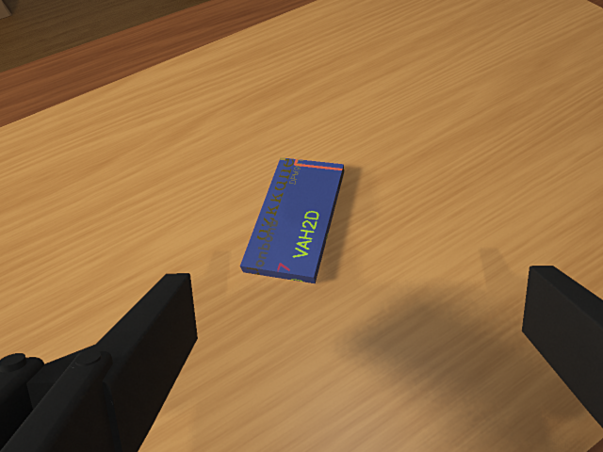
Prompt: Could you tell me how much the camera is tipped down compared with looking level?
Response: 54°.

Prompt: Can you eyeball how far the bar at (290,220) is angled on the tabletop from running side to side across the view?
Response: 76°.

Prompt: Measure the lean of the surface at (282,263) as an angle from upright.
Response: 90°.

